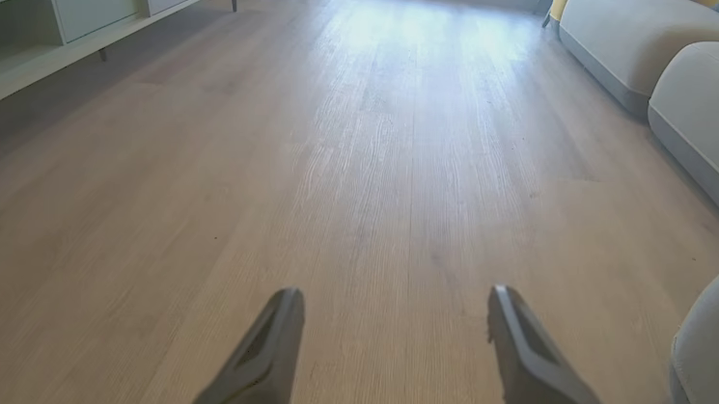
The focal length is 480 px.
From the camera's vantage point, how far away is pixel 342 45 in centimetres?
216.7

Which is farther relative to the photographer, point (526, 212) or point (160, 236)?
point (526, 212)

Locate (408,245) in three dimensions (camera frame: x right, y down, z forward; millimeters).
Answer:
(103, 93, 1001)

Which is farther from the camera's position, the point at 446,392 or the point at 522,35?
the point at 522,35

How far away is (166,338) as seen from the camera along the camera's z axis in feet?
2.524

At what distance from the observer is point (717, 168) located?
1.154 metres

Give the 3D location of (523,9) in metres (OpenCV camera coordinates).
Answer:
(1.098, -1.298, 3.193)

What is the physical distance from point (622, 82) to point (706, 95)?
0.478 m

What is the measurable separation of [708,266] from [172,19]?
234.0 cm

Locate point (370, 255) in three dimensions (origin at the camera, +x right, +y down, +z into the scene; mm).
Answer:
(21, 111, 966)

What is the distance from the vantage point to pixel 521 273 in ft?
3.085

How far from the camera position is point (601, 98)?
73.43 inches

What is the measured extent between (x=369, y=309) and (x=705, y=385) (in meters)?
0.519

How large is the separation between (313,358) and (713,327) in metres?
0.567

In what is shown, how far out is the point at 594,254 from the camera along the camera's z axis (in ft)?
3.322

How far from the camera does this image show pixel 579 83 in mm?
2013

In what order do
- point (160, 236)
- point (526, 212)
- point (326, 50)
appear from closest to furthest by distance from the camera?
point (160, 236), point (526, 212), point (326, 50)

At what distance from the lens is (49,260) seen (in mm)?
917

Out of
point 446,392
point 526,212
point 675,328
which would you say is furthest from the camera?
point 526,212

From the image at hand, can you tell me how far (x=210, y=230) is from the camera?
3.321 feet

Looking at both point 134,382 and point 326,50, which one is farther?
point 326,50

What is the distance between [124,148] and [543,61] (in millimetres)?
1840

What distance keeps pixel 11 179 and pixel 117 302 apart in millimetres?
529
